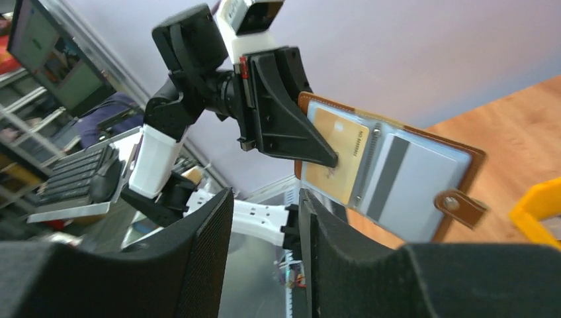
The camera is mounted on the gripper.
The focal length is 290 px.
lens-to-tan card at [348, 146] distance (cm)	24.8
deeper of the grey card at [406, 177] and the spot at pixel [307, 118]	spot at pixel [307, 118]
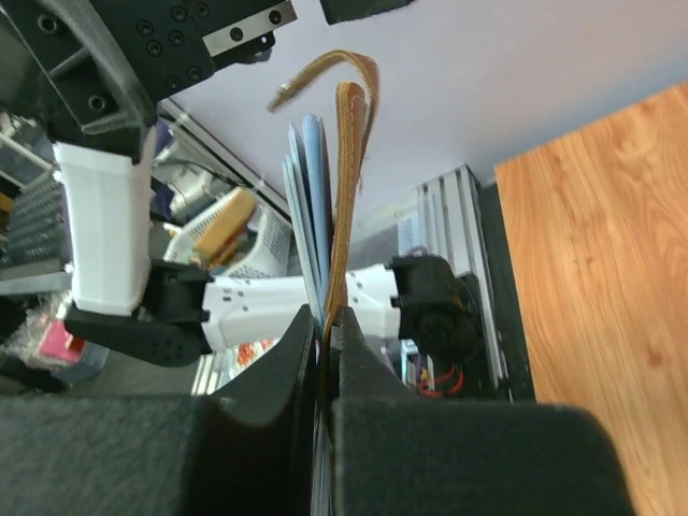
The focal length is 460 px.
lens-to-spot at pixel [8, 73] distance (cm)	55.7
deeper of the spot at pixel [51, 201] and the spot at pixel [252, 45]	spot at pixel [51, 201]
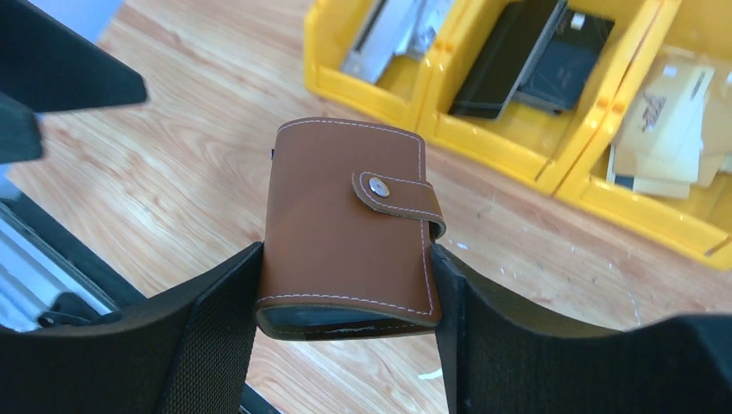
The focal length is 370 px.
lens-to-card holder at [346, 232] distance (cm)	12.4
deeper of the spot at pixel [353, 19] and the yellow bins at [509, 147]	spot at pixel [353, 19]
